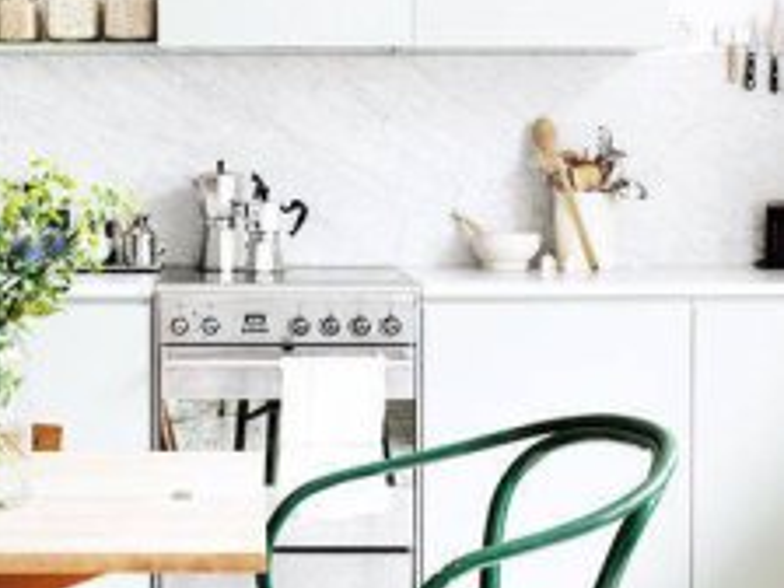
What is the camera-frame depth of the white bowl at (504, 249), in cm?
557.0
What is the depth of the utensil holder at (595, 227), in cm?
562.1
